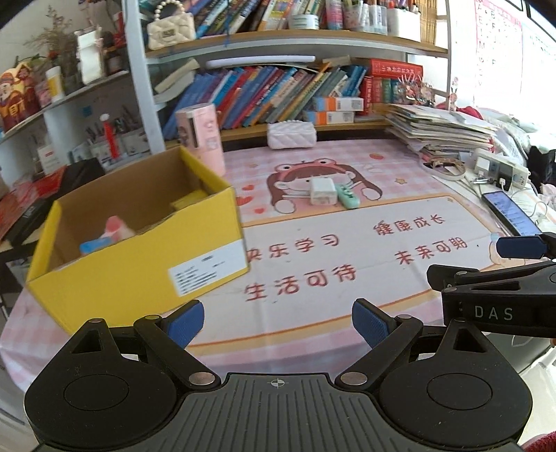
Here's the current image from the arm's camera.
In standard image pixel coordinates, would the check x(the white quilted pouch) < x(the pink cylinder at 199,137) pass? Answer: No.
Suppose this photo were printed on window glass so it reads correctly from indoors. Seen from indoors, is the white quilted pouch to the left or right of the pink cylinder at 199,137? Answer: Right.
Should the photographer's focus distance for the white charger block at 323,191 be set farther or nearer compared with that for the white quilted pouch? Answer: Nearer.
